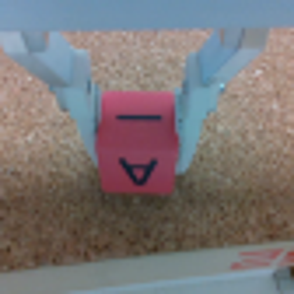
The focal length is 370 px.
What's the pink block at x=138, y=145's width?
Answer: Around 1.4 inches, I'd say.
Camera distance of the pink block at x=138, y=145?
Answer: 6.6 inches, roughly.
